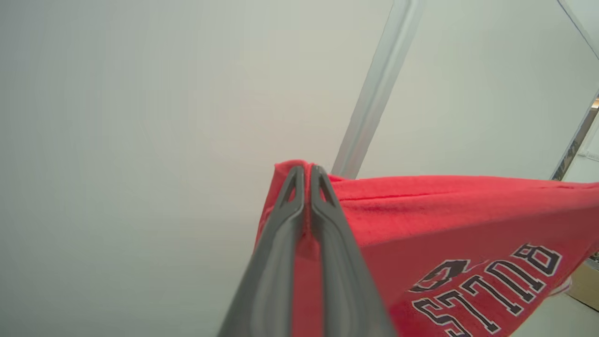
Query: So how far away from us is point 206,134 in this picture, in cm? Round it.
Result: 37 cm.
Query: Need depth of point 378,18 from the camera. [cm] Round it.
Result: 40 cm.
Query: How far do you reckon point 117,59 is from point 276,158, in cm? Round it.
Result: 27 cm.
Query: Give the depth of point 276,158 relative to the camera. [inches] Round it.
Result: 17 in.
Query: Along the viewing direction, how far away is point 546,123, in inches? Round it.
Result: 24 in.
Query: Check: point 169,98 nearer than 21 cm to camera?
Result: No.
